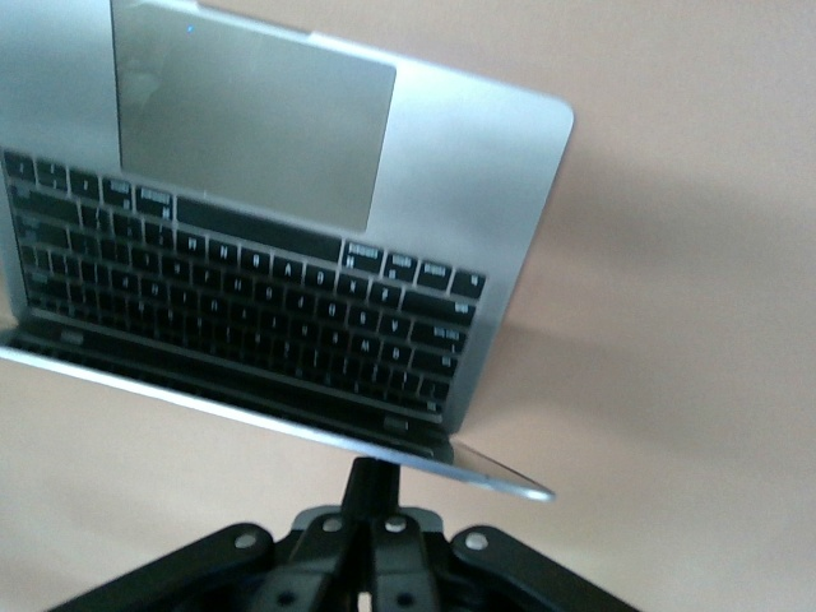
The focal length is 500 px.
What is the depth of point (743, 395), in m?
0.293
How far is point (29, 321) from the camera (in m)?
0.322
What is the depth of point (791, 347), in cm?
27.6
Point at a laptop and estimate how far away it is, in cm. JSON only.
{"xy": [268, 223], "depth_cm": 26.7}
